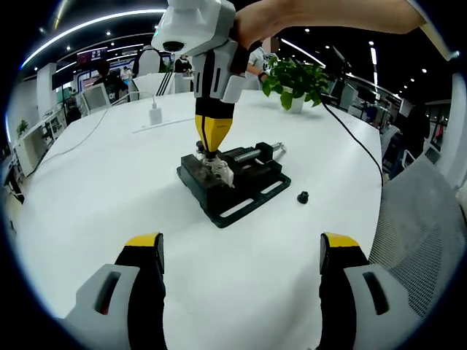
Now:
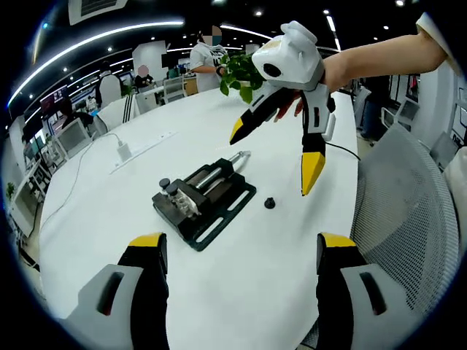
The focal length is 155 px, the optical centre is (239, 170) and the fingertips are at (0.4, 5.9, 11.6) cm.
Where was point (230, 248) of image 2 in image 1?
[257, 231]
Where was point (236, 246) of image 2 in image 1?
[264, 231]
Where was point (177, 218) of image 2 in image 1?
[208, 182]
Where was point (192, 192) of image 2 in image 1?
[230, 163]
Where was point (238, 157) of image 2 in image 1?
[277, 147]
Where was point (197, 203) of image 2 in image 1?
[234, 173]
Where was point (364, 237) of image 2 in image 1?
[382, 254]
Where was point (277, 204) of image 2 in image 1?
[310, 201]
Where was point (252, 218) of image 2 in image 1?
[282, 207]
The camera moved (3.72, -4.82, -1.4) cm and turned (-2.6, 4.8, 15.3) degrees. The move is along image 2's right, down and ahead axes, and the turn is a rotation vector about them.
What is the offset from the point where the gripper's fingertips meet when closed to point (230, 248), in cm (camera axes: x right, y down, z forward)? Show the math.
Same point in image 1: (257, 231)
Lens distortion: too large to triangulate
Estimated depth: about 19.8 cm
Right of the camera: about -1.2 cm
Down from the camera: about 10.9 cm
Offset = (right, down, depth) - fingertips = (-1.2, 10.9, 19.8) - (0.4, 5.9, 11.6) = (-1.6, 5.0, 8.2) cm
Would the fingertips close on that exact spot? no
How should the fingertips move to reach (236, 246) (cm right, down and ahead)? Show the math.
Same point in image 1: (264, 231)
Lens distortion: too large to triangulate
Estimated depth: about 19.9 cm
Right of the camera: about -0.3 cm
Down from the camera: about 10.7 cm
Offset = (right, down, depth) - fingertips = (-0.3, 10.7, 19.9) - (0.4, 5.9, 11.6) = (-0.7, 4.8, 8.3) cm
Would the fingertips close on that exact spot? no
